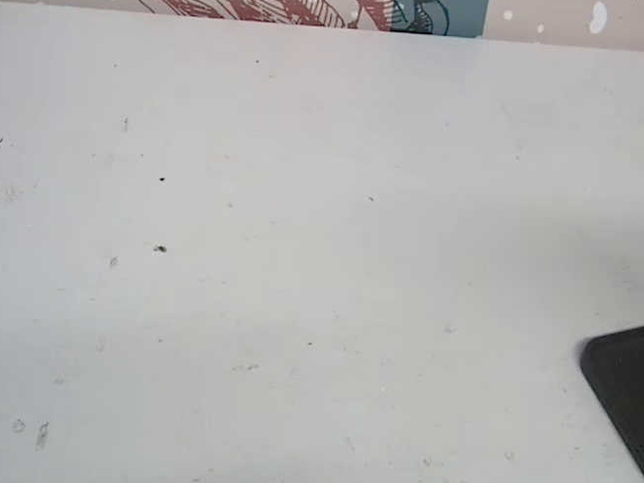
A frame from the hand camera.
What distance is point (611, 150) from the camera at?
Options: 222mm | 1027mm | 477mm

477mm

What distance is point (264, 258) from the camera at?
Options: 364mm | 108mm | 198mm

364mm

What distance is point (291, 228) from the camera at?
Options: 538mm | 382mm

382mm

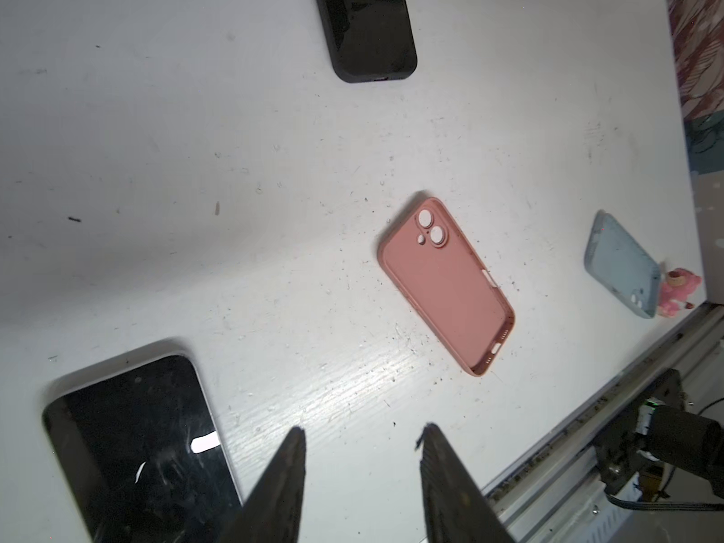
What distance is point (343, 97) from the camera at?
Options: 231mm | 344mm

231mm

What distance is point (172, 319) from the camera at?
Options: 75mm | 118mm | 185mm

185mm

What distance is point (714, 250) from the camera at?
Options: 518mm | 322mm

518mm

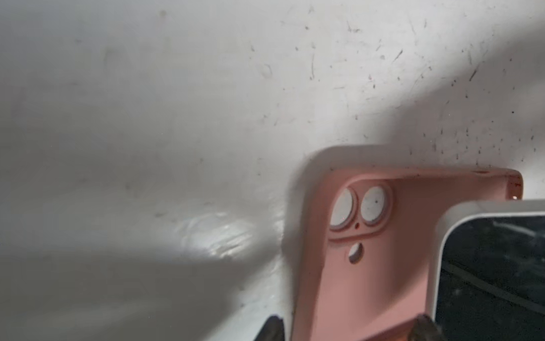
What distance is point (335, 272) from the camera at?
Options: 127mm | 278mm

127mm

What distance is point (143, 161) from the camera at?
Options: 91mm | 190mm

91mm

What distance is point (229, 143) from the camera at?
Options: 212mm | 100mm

100mm

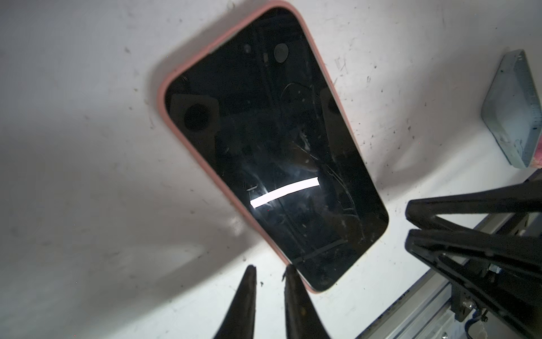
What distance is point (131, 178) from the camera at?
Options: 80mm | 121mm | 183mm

80mm

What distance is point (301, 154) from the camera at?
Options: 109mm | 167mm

109mm

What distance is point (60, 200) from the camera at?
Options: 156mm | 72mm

72mm

